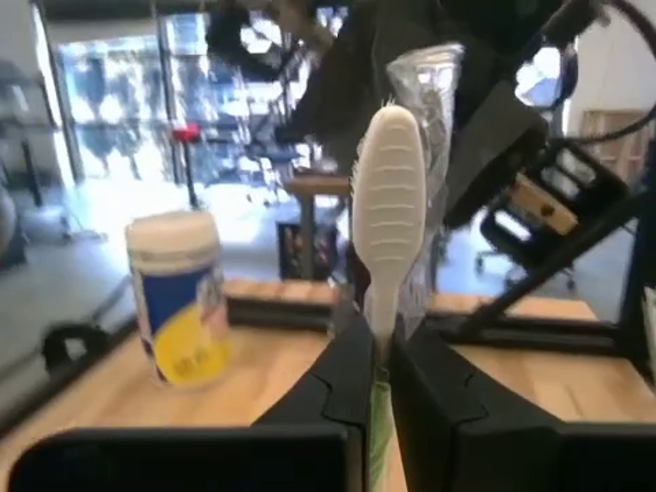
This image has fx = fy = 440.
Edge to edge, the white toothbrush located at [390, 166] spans 1.5 centimetres.
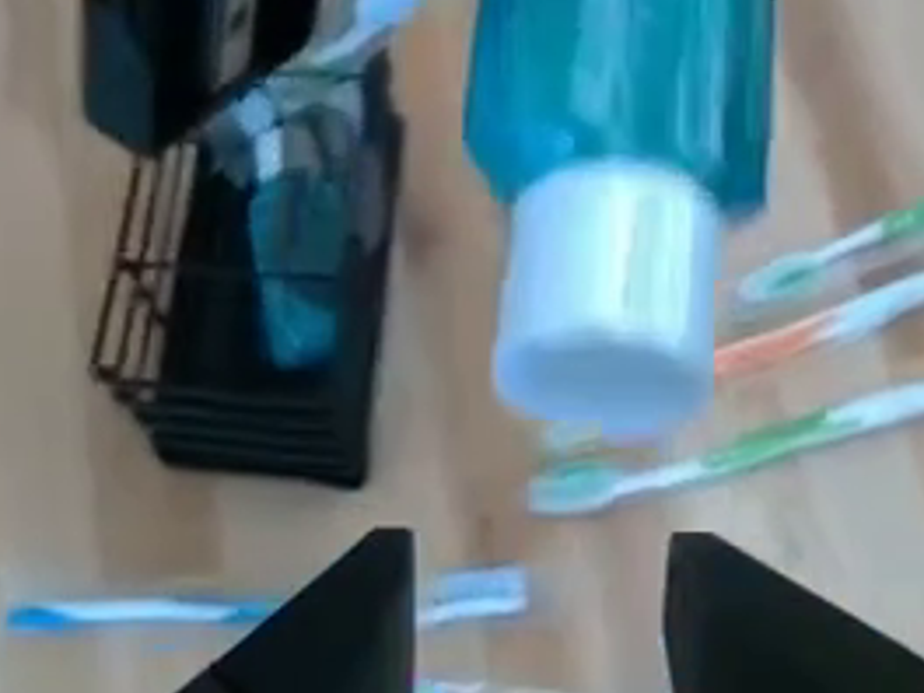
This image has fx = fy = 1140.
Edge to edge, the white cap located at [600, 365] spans 2.0 centimetres.
